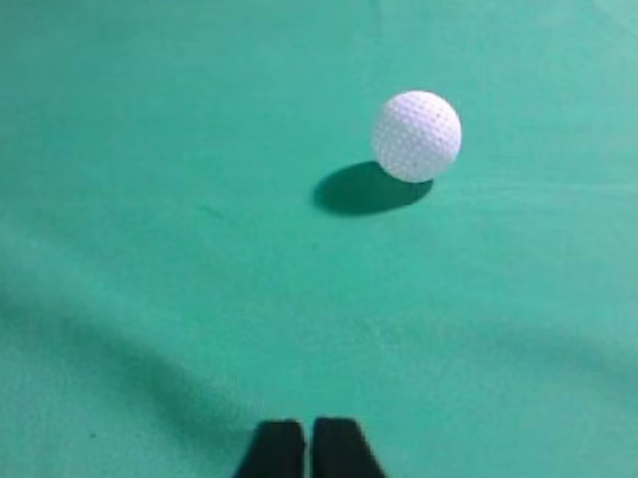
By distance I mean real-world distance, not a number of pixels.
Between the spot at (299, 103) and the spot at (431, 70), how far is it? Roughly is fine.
~7 cm

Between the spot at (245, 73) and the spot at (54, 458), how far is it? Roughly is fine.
~23 cm

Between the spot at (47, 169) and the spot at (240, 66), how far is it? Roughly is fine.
~11 cm

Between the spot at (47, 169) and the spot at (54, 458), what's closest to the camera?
The spot at (54, 458)

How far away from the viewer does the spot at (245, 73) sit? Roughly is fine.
~42 cm

